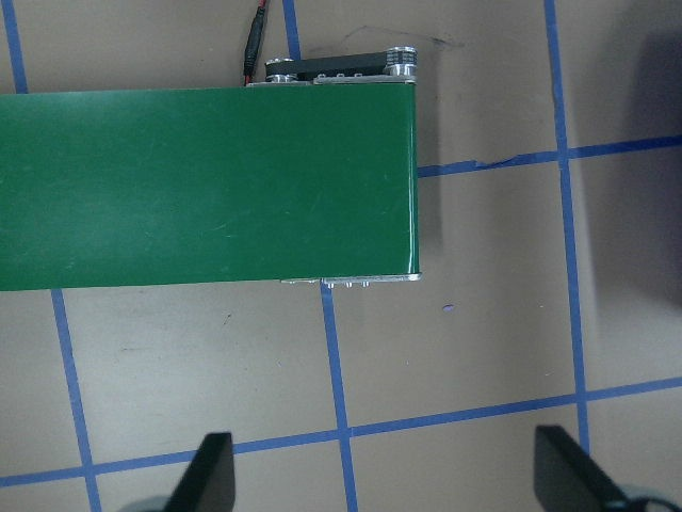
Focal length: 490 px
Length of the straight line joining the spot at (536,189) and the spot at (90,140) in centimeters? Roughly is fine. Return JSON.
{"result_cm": 39}
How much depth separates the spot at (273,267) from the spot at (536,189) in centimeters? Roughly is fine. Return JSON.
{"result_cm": 8}
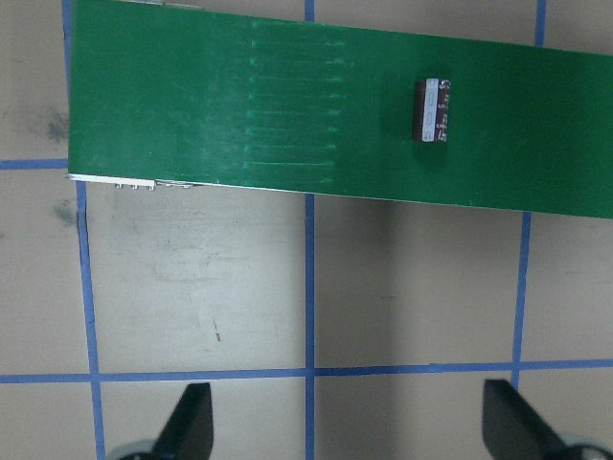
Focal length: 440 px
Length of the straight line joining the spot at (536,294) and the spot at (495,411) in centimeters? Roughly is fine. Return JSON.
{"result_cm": 43}
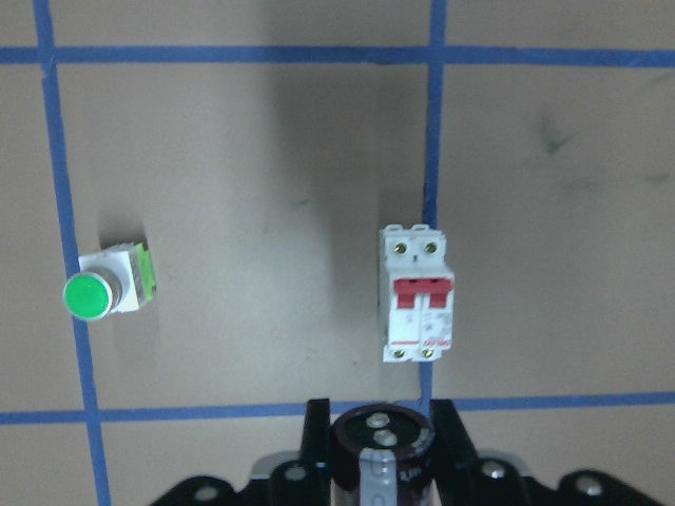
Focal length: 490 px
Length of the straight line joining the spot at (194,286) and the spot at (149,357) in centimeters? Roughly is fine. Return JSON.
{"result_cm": 6}
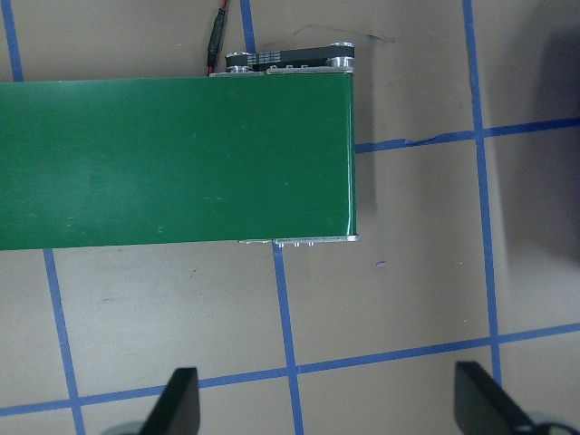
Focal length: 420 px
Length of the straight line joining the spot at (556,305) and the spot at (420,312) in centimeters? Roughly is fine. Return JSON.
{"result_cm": 16}
